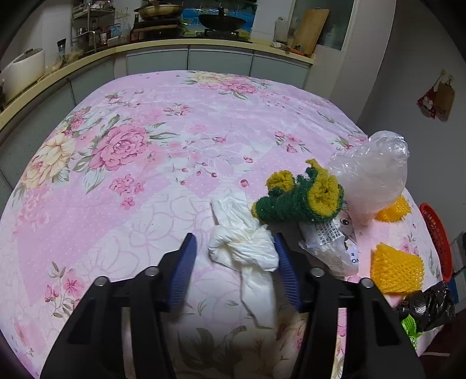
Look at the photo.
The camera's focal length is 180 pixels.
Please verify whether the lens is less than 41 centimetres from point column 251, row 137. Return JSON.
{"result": true}
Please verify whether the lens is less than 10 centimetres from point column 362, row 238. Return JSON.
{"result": false}
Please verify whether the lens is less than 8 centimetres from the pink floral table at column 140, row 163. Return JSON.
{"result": false}
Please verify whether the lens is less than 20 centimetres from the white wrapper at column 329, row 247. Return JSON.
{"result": true}
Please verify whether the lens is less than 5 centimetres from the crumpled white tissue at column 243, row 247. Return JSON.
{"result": false}
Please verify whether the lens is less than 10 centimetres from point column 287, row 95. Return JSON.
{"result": false}
